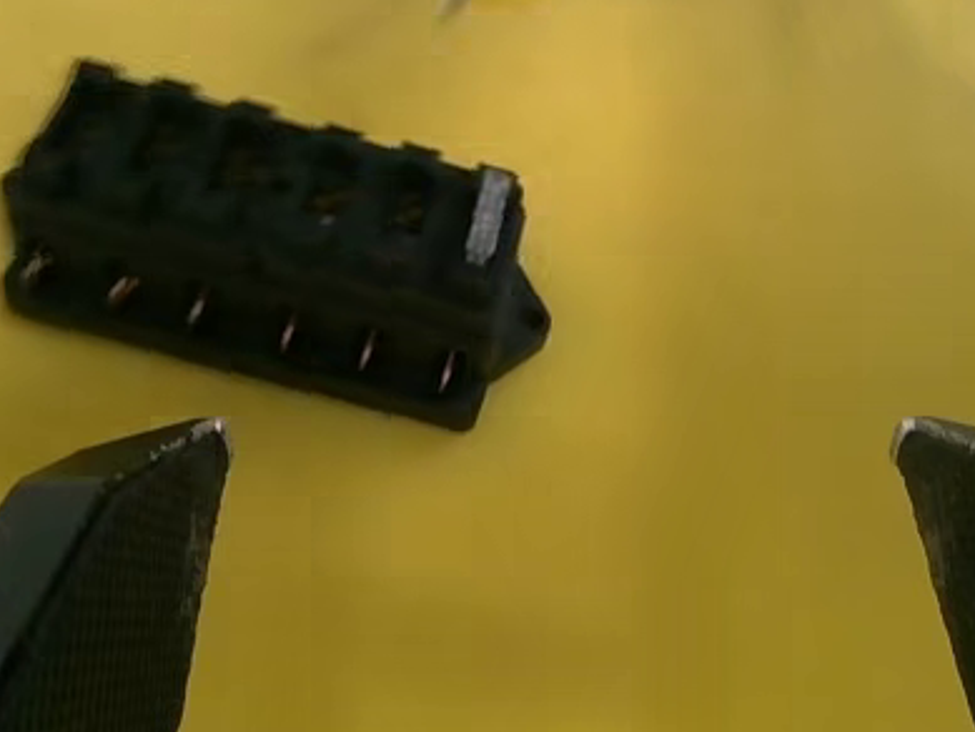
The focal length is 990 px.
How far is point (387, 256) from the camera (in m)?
0.167
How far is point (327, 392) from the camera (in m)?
0.183
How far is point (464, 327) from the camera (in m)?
0.172
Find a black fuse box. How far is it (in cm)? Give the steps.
Pixel: (224, 236)
Endpoints: (8, 175), (548, 316)
Apparent size = √((548 − 8)² + (316 − 175)²) = 558 px
Physical size ≈ 10.1 cm
Distance = focal length × physical size / apparent size = 990 × 10.1 / 558 = 17.9 cm
